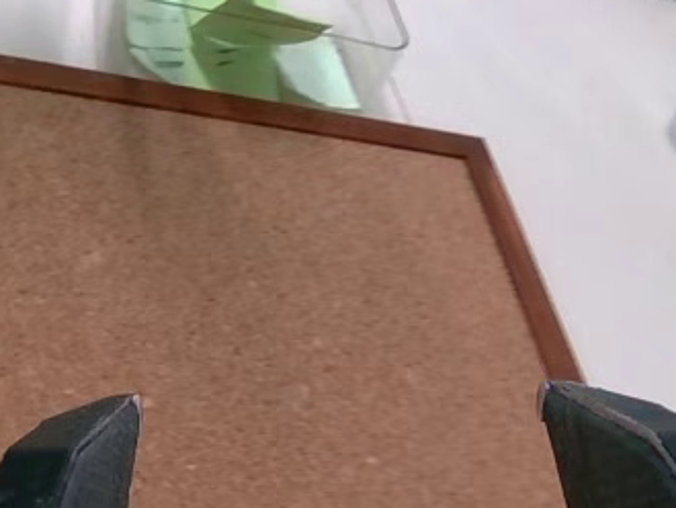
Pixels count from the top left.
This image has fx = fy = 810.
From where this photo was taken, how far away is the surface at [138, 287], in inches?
About 11.5 in
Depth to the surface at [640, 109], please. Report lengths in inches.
About 23.0 in
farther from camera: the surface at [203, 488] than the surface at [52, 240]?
No
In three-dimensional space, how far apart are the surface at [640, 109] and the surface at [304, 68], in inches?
About 10.7 in
